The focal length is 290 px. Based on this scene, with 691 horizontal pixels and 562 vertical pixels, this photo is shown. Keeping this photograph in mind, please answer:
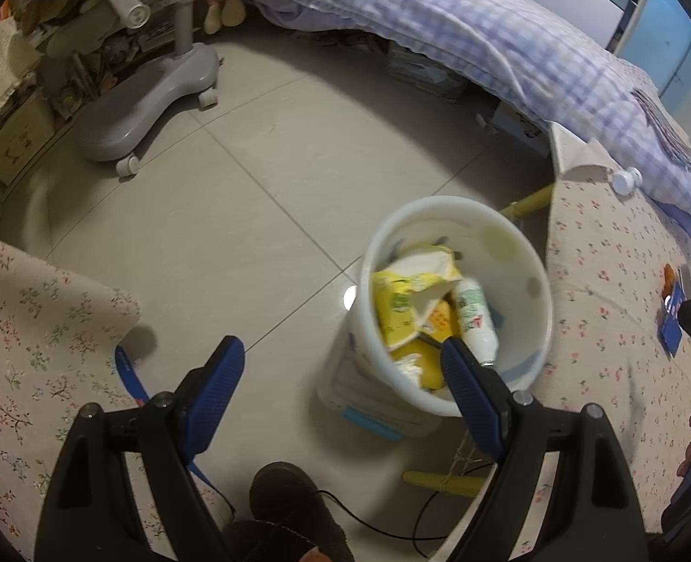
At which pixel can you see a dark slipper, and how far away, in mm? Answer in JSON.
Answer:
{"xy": [288, 498], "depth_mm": 322}

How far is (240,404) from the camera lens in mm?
437

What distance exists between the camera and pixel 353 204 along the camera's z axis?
58.7 cm

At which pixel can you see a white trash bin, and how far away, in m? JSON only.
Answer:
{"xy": [535, 326], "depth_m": 0.221}

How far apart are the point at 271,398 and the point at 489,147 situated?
2.772ft

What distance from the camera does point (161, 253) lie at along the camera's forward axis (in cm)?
51.4

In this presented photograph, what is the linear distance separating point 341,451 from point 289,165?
0.596 meters

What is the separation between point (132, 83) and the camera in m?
0.584

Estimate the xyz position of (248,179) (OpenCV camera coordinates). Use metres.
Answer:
(-0.218, -0.227, 0.590)

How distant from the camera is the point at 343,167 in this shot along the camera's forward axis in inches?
24.38

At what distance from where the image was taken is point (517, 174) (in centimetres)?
67.6

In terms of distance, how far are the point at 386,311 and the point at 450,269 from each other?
0.082 meters

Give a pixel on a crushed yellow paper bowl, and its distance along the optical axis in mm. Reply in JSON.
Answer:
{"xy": [404, 294], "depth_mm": 220}

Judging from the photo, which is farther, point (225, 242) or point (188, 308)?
point (225, 242)

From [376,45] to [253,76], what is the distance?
0.467m

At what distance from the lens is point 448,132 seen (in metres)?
0.701

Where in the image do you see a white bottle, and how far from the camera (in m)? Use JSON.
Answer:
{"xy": [474, 317], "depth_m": 0.266}

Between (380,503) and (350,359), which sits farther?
(380,503)

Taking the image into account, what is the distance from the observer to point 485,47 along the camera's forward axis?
36.9 centimetres

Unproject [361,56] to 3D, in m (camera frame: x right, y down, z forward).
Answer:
(0.062, -0.835, 0.826)

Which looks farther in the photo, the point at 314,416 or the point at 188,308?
the point at 188,308
